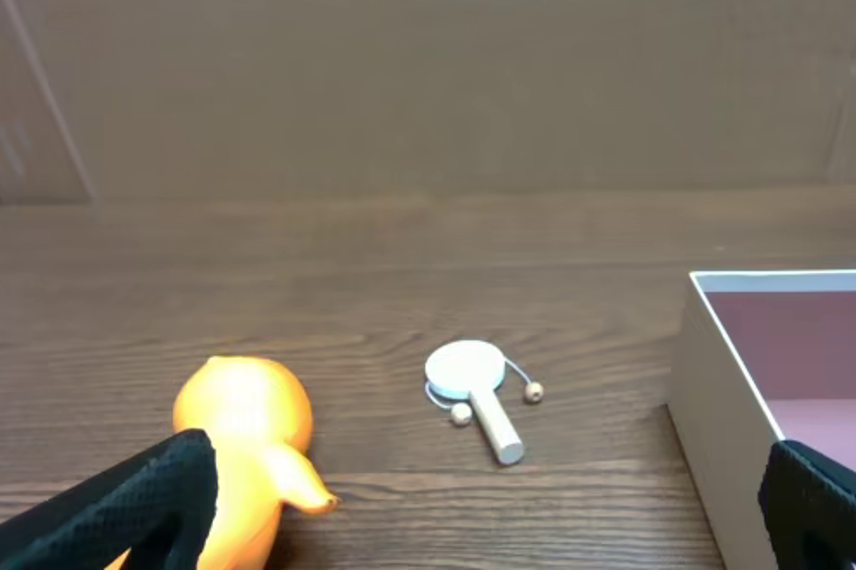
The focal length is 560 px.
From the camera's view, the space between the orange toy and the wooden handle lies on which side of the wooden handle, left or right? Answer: left
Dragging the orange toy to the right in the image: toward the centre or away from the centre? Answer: toward the centre
